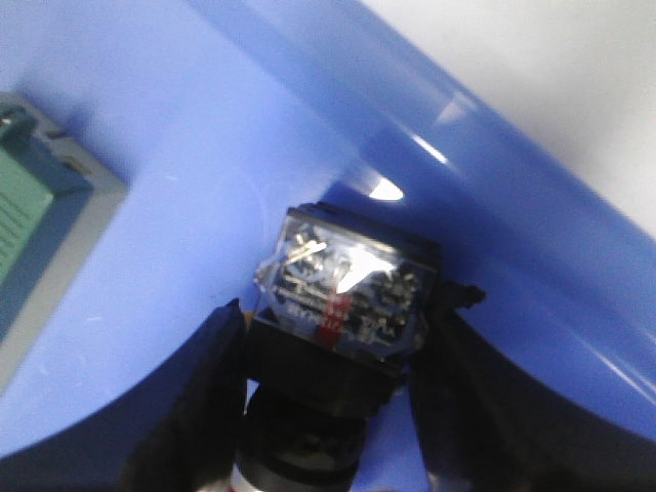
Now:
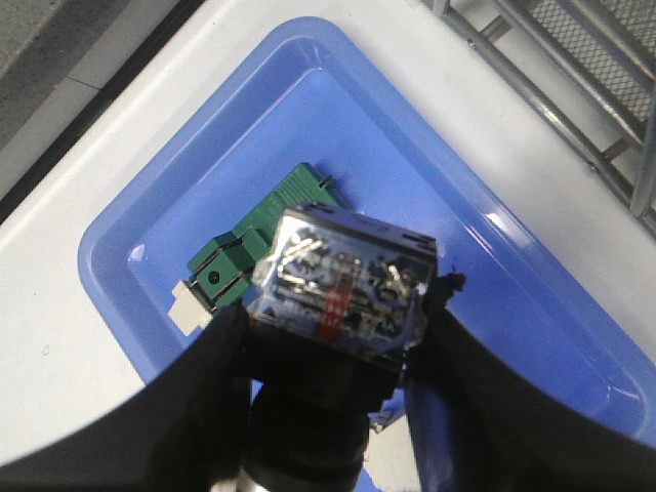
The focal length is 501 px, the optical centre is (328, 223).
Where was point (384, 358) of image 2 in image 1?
on the gripper
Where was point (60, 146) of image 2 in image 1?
out of view
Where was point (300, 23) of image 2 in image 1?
out of view
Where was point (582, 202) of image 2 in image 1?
out of view
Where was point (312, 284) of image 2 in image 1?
moved
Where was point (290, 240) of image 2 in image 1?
moved
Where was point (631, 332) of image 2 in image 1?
out of view
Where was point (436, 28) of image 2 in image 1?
out of view
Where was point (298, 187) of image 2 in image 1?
out of view
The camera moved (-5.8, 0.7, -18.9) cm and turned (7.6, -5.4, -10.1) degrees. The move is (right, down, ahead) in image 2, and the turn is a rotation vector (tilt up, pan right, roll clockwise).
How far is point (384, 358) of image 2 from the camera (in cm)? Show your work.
In image 1: it moves with the camera, so can't triangulate
Depth ≈ 10.1 cm
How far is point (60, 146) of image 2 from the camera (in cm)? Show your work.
In image 1: out of view, so can't triangulate
Depth ≈ 41.5 cm
